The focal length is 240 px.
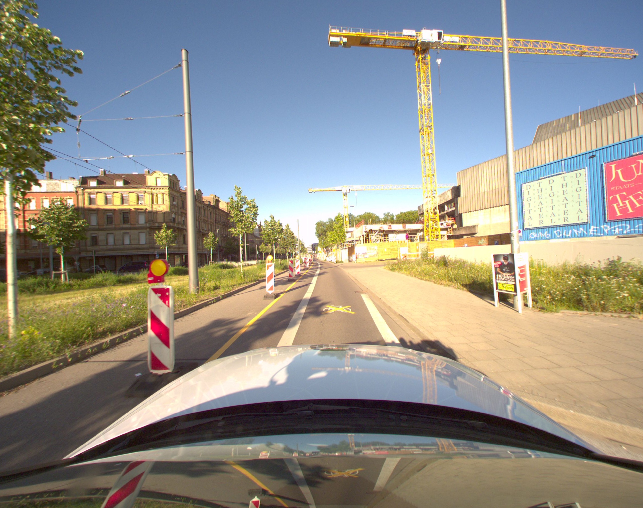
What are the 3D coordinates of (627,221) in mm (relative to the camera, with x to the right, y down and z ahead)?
(21533, -2188, 17196)

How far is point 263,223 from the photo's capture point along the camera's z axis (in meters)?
25.9

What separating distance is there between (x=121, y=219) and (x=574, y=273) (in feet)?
204

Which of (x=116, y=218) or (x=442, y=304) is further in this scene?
(x=116, y=218)

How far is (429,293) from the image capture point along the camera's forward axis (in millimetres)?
8128

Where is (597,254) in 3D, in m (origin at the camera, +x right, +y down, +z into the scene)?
(8.98, 0.08, 7.94)

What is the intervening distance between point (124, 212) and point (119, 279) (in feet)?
133

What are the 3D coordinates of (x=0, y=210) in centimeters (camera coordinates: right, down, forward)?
(-6012, -764, 4441)

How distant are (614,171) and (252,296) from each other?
86.8 ft

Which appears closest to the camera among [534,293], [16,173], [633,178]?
[16,173]

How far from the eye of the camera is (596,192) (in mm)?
18571

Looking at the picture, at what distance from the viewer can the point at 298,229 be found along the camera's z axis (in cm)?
5523

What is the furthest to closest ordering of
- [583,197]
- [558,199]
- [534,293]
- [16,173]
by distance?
[558,199] > [583,197] > [534,293] > [16,173]

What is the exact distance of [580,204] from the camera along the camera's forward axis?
19.4 meters

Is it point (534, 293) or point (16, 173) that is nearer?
point (16, 173)

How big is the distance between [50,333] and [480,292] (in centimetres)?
984

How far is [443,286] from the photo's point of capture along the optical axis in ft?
30.8

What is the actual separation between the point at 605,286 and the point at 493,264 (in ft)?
6.30

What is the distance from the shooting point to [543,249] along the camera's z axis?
9.85 m

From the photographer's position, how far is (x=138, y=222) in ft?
156

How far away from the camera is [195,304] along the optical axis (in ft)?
24.7

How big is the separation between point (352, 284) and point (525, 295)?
7.16 metres

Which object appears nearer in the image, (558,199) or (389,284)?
(389,284)
